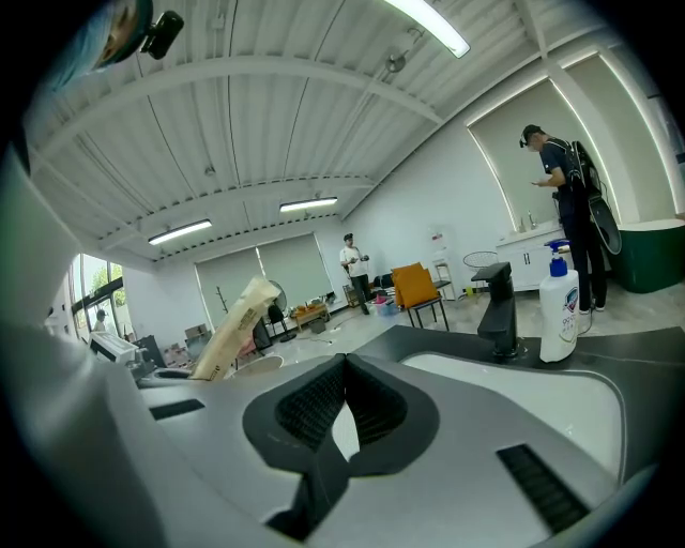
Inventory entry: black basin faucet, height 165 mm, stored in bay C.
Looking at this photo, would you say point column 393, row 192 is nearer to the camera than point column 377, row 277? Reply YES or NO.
YES
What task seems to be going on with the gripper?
Working at a sink
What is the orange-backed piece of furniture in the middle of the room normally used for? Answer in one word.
Sitting
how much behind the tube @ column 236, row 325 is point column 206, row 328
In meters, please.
3.00 m
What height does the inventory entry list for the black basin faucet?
The entry lists a height of 165 mm.
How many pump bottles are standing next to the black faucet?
Just one
